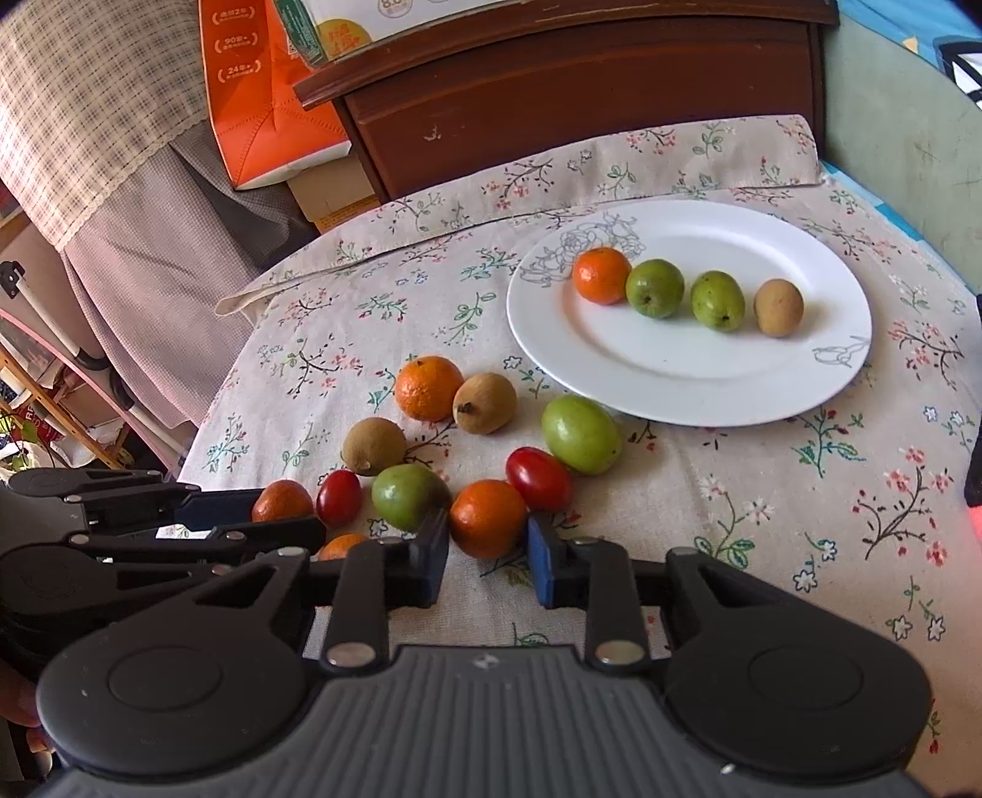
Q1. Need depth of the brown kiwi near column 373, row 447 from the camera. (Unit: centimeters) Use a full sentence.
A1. The distance between the lens and the brown kiwi near column 373, row 447 is 20.2 cm.

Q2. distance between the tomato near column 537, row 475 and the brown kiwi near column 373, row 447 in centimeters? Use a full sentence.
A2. In the real scene, the tomato near column 537, row 475 and the brown kiwi near column 373, row 447 are separated by 7.8 cm, point to point.

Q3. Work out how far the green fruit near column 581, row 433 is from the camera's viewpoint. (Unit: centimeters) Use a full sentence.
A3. In this image, the depth of the green fruit near column 581, row 433 is roughly 16.9 cm.

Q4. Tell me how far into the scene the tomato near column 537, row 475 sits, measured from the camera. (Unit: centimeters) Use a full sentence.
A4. The tomato near column 537, row 475 sits 16.7 cm from the camera.

